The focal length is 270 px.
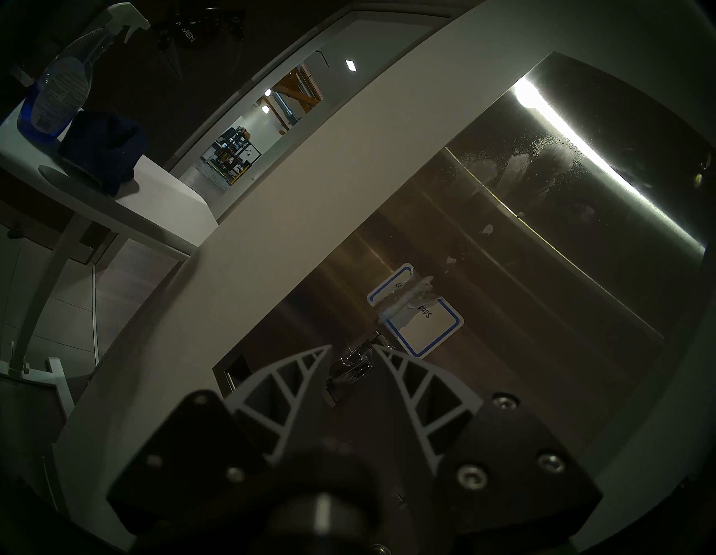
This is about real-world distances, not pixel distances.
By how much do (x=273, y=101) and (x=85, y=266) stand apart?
137.97 inches

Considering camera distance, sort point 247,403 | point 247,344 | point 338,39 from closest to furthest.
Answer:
1. point 247,403
2. point 247,344
3. point 338,39

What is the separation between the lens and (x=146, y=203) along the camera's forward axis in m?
0.53

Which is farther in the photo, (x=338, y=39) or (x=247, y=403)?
(x=338, y=39)

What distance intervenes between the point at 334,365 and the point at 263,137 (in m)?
4.53

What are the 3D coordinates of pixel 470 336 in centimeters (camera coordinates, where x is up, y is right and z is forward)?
(-5.4, 10.4, 23.3)

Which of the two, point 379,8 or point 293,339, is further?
point 379,8

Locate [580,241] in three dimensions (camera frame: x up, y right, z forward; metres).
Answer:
(0.031, 0.208, 0.222)

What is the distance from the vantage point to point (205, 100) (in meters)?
1.37

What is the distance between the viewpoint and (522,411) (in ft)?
0.22

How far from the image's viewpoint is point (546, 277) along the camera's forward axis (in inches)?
8.85

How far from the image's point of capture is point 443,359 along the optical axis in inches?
9.28

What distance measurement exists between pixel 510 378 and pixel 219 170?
4.62 m

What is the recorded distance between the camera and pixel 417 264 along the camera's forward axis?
0.916 feet

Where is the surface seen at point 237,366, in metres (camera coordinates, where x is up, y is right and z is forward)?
(-0.111, -0.141, 0.322)

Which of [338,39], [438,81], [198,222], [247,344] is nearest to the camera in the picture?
[247,344]

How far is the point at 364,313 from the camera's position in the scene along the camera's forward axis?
0.928 ft

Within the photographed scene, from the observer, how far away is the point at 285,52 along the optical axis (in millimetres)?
1451

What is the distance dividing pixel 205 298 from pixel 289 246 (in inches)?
7.29

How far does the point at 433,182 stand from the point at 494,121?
0.377ft

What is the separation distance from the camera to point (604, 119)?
249 millimetres

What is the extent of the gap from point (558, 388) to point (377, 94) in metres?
0.55

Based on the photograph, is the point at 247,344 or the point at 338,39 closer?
the point at 247,344
